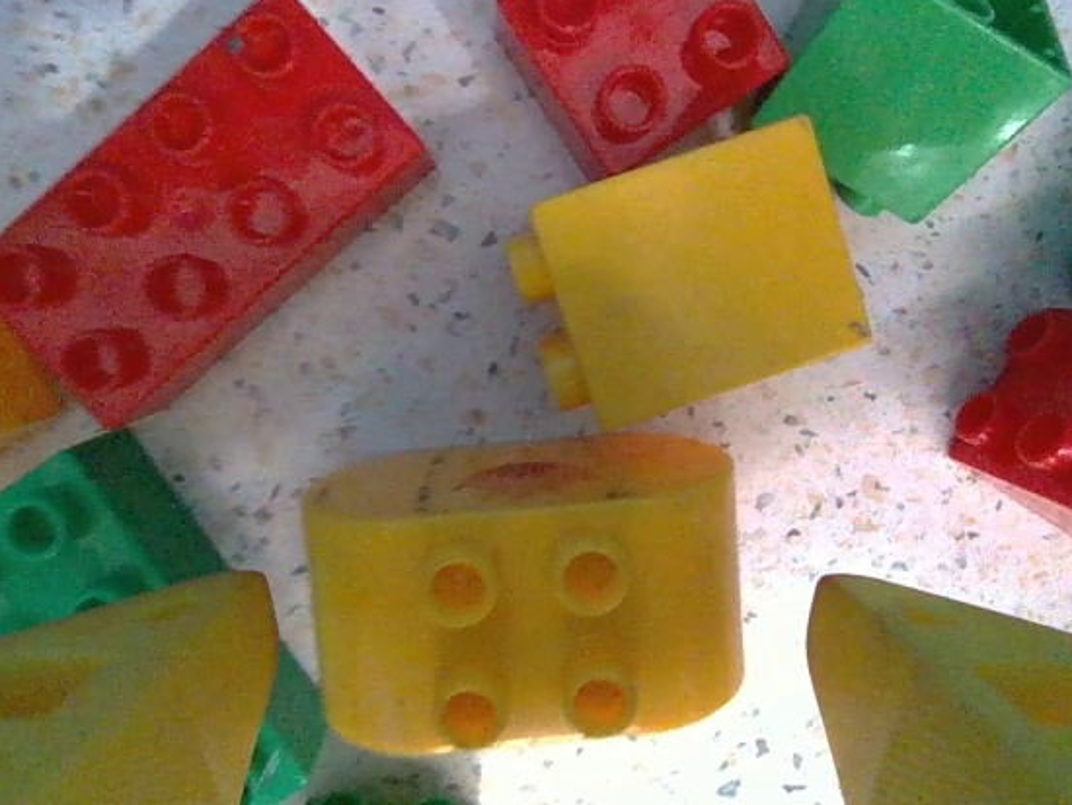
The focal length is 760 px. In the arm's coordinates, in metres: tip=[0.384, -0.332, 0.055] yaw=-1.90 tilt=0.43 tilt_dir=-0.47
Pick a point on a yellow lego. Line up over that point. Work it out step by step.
Yellow lego: pixel (513, 591)
Spot straight below the gripper: (538, 613)
Gap right in the picture ≈ -0.003 m
Gap up in the picture ≈ 0.003 m
Picture right, in the arm's axes = (cos(yaw), sin(yaw)) = (cos(-1.90), sin(-1.90)) = (-0.323, -0.946)
Picture up, in the arm's axes = (-sin(yaw), cos(yaw)) = (0.946, -0.323)
Move = gap right × picture right + gap up × picture up = -0.003 × (-0.323, -0.946) + 0.003 × (0.946, -0.323) = (0.004, 0.002) m
New position = tip + move = (0.384, -0.332) + (0.004, 0.002) = (0.388, -0.330) m
Distance to move = √(0.004² + 0.002²) = 0.004 m
Lined up before the move (within 0.02 m)? 0.004 < 0.02, so yes
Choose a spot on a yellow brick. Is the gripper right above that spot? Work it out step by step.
Yellow brick: pixel (698, 269)
Spot straight below the gripper: (538, 613)
Gap right in the picture ≈ 0.021 m
Gap up in the picture ≈ 0.043 m
Picture right, in the arm's axes = (cos(yaw), sin(yaw)) = (cos(-1.90), sin(-1.90)) = (-0.323, -0.946)
Picture up, in the arm's axes = (-sin(yaw), cos(yaw)) = (0.946, -0.323)
Move = gap right × picture right + gap up × picture up = 0.021 × (-0.323, -0.946) + 0.043 × (0.946, -0.323) = (0.034, -0.034) m
New position = tip + move = (0.384, -0.332) + (0.034, -0.034) = (0.418, -0.366) m
Distance to move = √(0.034² + (-0.034)²) = 0.048 m
Lined up (within 0.02 m)? 0.048 ≥ 0.02, so no
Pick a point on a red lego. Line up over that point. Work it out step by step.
Red lego: pixel (266, 153)
Spot straight below the gripper: (538, 613)
Gap right in the picture ≈ -0.038 m
Gap up in the picture ≈ 0.060 m
Picture right, in the arm's axes = (cos(yaw), sin(yaw)) = (cos(-1.90), sin(-1.90)) = (-0.323, -0.946)
Picture up, in the arm's axes = (-sin(yaw), cos(yaw)) = (0.946, -0.323)
Move = gap right × picture right + gap up × picture up = -0.038 × (-0.323, -0.946) + 0.060 × (0.946, -0.323) = (0.069, 0.017) m
New position = tip + move = (0.384, -0.332) + (0.069, 0.017) = (0.453, -0.315) m
Distance to move = √(0.069² + 0.017²) = 0.071 m
Lined up before the move (within 0.02 m)? 0.071 ≥ 0.02, so no
